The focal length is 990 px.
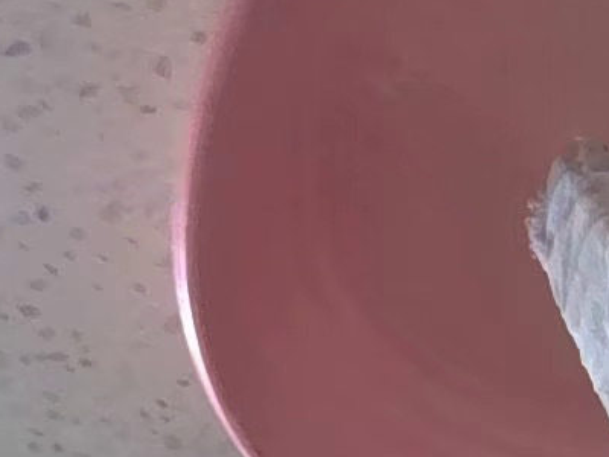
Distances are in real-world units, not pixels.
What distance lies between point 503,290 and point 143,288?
5.9 centimetres

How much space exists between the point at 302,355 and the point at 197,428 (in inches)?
1.71

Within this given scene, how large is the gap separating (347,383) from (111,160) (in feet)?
0.175

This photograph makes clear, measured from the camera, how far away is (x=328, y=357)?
0.533 ft

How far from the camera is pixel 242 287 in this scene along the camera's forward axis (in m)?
0.144

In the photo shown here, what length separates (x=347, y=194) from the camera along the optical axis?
15.2 cm

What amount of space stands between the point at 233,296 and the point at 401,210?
3.2cm

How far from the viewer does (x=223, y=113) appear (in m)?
0.128

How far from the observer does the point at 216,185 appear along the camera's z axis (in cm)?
13.2

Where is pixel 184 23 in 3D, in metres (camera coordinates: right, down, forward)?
(-0.017, -0.029, 0.138)

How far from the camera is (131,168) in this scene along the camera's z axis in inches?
5.94

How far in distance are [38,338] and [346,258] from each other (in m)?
0.055

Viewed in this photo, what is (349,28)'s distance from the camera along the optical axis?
0.445 ft

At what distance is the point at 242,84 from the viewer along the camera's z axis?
129 millimetres

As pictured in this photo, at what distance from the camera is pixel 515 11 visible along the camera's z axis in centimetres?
14.2

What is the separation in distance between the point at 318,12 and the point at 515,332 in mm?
74

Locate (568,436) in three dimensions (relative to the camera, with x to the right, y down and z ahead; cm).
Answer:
(4.6, 3.7, 19.3)

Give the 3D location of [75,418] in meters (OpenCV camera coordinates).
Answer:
(-0.043, 0.036, 0.184)
